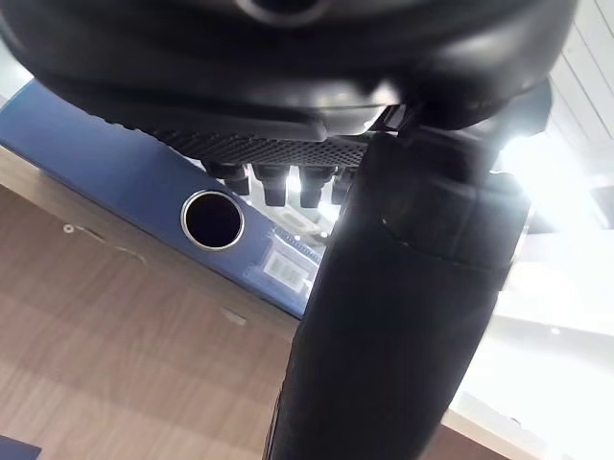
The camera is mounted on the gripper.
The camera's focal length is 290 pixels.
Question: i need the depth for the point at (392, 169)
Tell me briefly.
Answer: It's about 5.2 cm away.

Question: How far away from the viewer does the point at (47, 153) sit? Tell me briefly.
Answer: The point at (47, 153) sits about 11.3 cm away.

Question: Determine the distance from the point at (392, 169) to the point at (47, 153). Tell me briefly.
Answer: I'd say 13.6 cm.

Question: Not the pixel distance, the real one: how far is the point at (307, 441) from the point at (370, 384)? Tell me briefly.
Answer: It's about 2.2 cm.

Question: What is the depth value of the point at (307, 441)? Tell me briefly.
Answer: Around 6.4 cm.

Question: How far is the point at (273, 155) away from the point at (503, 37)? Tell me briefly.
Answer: About 6.0 cm.

